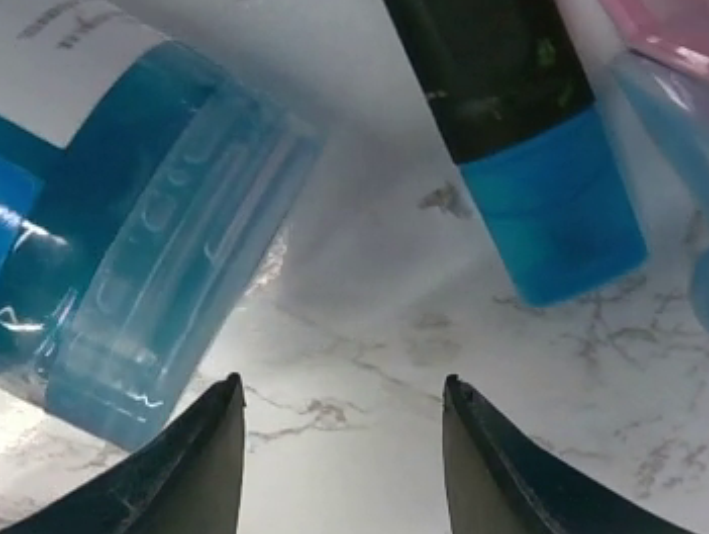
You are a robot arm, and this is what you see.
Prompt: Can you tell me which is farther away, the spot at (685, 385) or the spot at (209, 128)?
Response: spot at (685, 385)

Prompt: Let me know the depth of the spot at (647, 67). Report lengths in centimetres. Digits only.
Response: 13.5

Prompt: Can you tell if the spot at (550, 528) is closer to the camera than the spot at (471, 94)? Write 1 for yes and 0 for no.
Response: 1

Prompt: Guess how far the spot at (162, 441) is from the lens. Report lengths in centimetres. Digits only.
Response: 11.1

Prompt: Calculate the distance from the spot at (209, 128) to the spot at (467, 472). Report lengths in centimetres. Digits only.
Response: 6.2

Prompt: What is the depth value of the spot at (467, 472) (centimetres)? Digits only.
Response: 11.4

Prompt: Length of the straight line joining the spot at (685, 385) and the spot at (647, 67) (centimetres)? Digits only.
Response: 7.3

